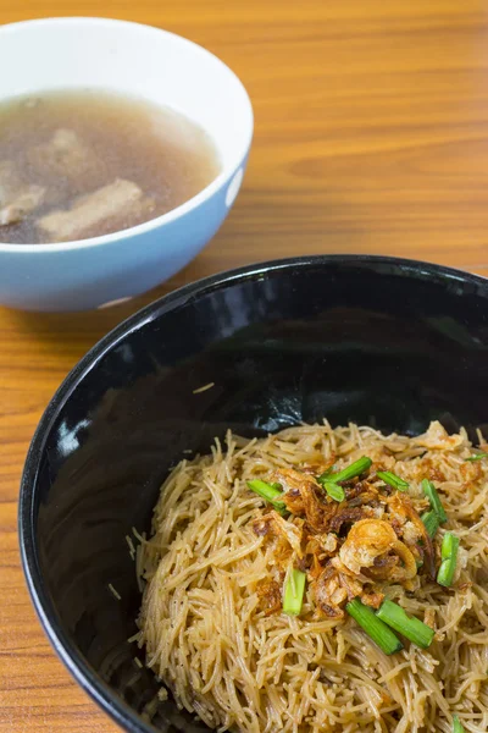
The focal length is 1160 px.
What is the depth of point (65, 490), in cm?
39.0
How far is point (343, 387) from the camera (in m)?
0.470
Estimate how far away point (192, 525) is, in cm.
42.8
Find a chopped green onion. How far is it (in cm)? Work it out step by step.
Position in the image: (373, 627)
Edges: (349, 602), (398, 650)
Apparent size = sqrt((398 - 349)**2 + (650 - 602)**2) = 69 px
Real size ~ 2.2 cm
Distance from the camera = focal length * real size / apparent size = 1160 * 2.2 / 69 = 37.0 cm
